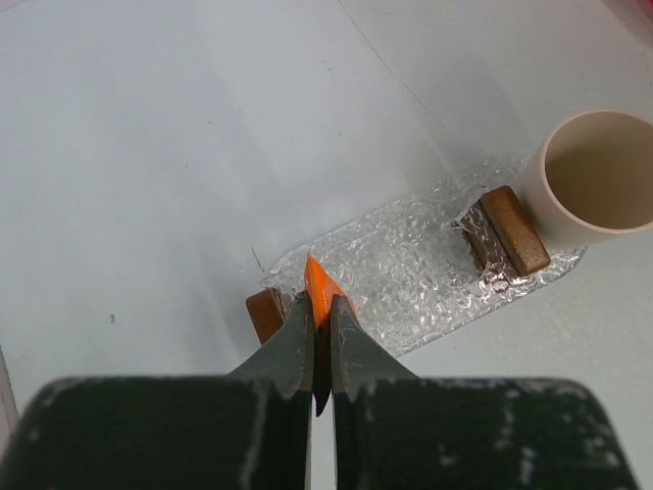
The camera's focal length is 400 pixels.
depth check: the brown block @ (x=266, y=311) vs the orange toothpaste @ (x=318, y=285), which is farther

The brown block.

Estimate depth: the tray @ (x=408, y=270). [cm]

33.1 cm or so.

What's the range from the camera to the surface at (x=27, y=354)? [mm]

I'd estimate 349 mm.

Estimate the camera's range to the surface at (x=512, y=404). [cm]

I'd estimate 3.3 cm.

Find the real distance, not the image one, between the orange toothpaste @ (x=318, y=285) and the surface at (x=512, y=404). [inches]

~3.9 in

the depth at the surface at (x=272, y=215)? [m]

Roughly 0.355 m from the viewpoint.

